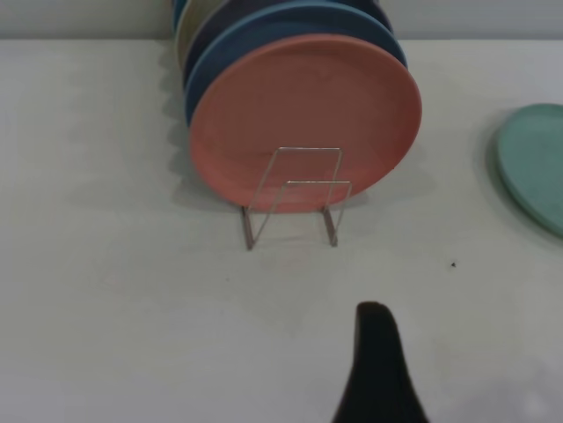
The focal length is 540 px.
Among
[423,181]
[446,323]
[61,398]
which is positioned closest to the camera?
[61,398]

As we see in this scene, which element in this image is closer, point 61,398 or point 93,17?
point 61,398

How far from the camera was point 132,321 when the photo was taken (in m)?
0.452

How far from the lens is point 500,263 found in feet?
1.839

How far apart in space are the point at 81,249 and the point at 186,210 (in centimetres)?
10.1

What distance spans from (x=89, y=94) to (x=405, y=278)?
0.378 m

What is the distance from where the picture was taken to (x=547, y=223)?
0.587m

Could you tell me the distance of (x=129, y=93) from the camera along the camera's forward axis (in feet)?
1.916

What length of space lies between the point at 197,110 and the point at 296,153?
111 mm

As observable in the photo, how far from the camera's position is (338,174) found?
528 mm

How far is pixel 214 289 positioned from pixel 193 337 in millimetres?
48

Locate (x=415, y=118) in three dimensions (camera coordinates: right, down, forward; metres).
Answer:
(0.110, -0.086, 0.465)

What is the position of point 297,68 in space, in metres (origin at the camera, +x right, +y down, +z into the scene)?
(0.008, -0.116, 0.420)

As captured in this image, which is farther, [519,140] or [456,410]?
[519,140]

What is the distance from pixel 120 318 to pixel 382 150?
0.277 meters

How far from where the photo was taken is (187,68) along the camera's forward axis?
0.470m

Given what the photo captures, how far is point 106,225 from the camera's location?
1.623ft

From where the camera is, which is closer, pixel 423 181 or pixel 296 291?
pixel 296 291

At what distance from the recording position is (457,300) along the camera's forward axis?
1.726ft

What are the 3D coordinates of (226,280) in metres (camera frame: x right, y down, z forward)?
(-0.056, 0.057, 0.489)

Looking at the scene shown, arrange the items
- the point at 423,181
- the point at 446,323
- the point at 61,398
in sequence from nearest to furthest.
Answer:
the point at 61,398 < the point at 446,323 < the point at 423,181

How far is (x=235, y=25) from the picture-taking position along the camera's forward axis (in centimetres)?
41.8

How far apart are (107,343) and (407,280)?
28.0 cm
